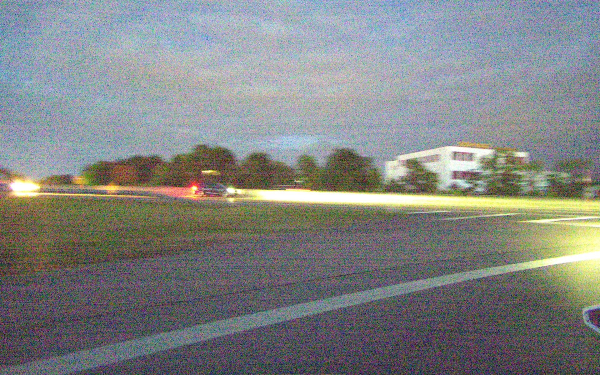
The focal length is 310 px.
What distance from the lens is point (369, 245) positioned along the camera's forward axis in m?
7.04

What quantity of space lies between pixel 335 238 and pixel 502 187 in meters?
56.8

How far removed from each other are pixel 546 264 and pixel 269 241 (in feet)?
18.4

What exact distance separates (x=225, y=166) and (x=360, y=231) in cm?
6209

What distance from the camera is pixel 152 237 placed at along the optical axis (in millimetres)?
6669

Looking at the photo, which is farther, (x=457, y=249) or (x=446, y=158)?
(x=446, y=158)

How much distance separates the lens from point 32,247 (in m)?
5.73

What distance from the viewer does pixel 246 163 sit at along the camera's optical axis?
3116 inches

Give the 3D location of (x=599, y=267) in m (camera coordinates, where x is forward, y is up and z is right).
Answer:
(5.77, -1.40, 5.57)

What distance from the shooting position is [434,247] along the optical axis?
7.06m

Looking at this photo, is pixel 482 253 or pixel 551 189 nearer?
pixel 482 253

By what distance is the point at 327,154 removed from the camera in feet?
243

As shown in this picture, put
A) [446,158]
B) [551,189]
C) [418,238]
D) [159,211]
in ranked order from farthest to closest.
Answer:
[446,158], [551,189], [159,211], [418,238]

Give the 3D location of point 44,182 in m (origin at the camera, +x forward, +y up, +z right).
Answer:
(42.74, 0.97, -35.84)

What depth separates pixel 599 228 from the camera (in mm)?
11663

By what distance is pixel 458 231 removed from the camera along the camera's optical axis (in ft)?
32.5

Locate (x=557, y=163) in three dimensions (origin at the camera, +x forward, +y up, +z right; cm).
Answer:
(5378, 437, 4469)

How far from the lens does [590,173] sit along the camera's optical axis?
177 feet

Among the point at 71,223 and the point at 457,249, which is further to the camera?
the point at 71,223

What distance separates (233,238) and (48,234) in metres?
4.48

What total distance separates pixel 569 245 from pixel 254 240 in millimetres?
7921

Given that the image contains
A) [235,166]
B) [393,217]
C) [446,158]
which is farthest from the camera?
[446,158]

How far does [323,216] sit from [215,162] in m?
61.2
